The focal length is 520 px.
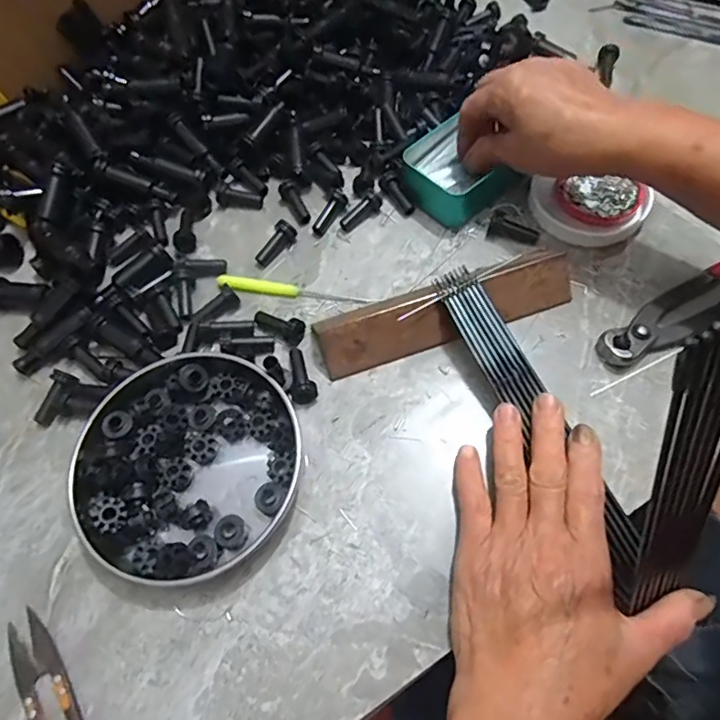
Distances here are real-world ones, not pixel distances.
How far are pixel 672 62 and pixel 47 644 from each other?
2.241ft

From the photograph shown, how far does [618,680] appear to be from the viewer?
0.248 metres

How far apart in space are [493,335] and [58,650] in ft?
1.052

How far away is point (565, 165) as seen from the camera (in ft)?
1.124

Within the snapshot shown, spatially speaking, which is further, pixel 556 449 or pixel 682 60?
pixel 682 60

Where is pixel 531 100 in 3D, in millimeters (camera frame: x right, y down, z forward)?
(111, -169, 337)

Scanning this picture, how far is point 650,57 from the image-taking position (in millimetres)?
499

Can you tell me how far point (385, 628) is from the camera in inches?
11.34

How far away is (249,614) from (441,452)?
148mm

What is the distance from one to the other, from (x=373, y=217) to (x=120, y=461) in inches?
10.36

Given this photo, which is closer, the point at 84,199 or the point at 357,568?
the point at 357,568

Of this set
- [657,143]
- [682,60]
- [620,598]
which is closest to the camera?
[620,598]

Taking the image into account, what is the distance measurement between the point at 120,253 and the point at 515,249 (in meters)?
0.320

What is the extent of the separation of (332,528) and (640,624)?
17.1 cm

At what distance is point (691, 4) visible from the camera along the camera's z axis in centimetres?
52.8

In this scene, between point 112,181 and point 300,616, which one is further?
point 112,181

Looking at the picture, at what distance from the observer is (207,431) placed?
33.9cm

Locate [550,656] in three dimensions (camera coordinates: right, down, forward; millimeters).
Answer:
(90, 140, 245)

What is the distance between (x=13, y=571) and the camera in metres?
0.317

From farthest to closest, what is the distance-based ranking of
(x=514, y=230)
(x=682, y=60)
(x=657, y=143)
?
1. (x=682, y=60)
2. (x=514, y=230)
3. (x=657, y=143)

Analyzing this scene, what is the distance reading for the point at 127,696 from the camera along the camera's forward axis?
0.282 m

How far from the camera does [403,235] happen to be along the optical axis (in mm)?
416

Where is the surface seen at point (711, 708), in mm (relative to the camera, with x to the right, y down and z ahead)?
(296, 294, 436)
